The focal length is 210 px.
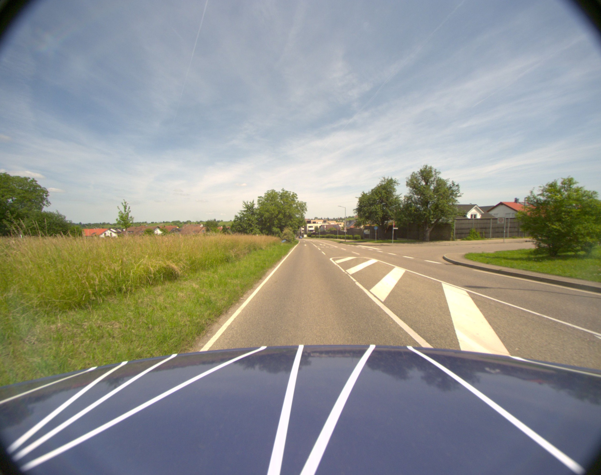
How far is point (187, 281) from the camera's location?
6.14 meters

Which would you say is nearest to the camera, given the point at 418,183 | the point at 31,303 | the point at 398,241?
the point at 31,303

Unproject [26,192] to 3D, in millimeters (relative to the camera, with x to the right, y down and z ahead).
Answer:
(-59124, -10135, 45288)

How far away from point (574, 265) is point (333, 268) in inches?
450

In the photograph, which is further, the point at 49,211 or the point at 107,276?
the point at 49,211

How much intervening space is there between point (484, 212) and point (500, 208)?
10.1 m

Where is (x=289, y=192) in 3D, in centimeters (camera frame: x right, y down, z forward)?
(-290, -1128, 4991)

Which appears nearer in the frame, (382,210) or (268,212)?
(382,210)

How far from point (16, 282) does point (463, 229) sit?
40.2 meters

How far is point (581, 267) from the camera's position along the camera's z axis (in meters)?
9.69

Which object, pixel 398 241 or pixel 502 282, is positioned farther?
pixel 398 241

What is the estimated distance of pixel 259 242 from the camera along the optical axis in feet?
59.2

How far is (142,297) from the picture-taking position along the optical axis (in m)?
4.57

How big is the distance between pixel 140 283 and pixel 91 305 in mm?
1170

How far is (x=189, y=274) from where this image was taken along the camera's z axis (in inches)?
253

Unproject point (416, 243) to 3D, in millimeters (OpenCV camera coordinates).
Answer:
(16743, 553, 30795)

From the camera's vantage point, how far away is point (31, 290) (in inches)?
116

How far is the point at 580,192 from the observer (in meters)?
10.6

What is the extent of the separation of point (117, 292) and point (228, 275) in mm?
3870

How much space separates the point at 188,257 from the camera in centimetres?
680

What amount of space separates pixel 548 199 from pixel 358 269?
10528 mm

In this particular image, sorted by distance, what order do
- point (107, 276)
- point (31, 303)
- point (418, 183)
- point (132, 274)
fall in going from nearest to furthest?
point (31, 303) → point (107, 276) → point (132, 274) → point (418, 183)

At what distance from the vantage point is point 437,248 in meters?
25.0
